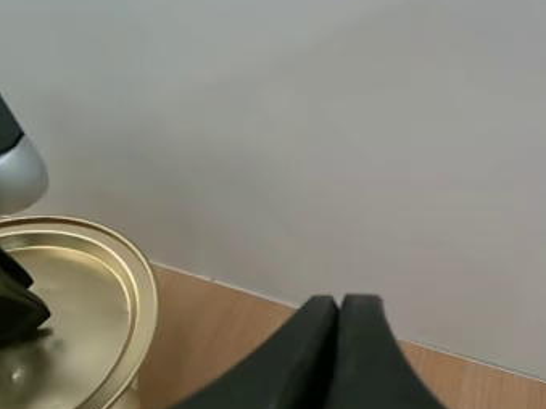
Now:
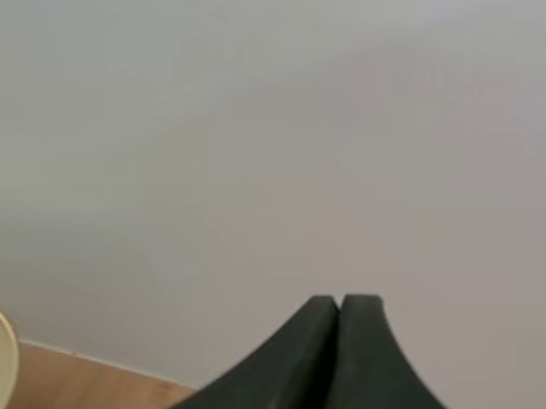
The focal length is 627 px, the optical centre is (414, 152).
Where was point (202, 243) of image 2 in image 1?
[323, 182]
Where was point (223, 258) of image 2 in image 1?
[345, 196]
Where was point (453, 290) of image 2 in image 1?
out of view
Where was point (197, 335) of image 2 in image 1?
[325, 268]
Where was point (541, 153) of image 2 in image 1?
out of view
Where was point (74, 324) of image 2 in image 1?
[211, 253]
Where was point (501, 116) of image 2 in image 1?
out of view
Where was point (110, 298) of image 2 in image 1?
[240, 231]
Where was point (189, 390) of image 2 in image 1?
hidden
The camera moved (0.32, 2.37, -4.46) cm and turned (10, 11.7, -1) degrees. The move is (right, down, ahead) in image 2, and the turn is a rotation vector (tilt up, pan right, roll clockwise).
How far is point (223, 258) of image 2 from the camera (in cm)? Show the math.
In image 1: (345, 196)
Lens distortion: small
Corrected for the turn = (345, 196) rotated by (-10, -11.7, 1) degrees = (204, 311)
Disparity in y = 311 - 258 = 53 px
Pixels from centre = 311 - 152 = 159 px
Depth = (focal length · move down - pixels from centre · move ahead) / disparity = (627 · 2.37 - 159 · (-4.46)) / 53 = (1485.99 - (-709.14)) / 53 = 2195.13 / 53 = 41.4 cm
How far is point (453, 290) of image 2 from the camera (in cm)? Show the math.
In image 1: out of view, so can't triangulate
Depth by eye ≈ 41.2 cm
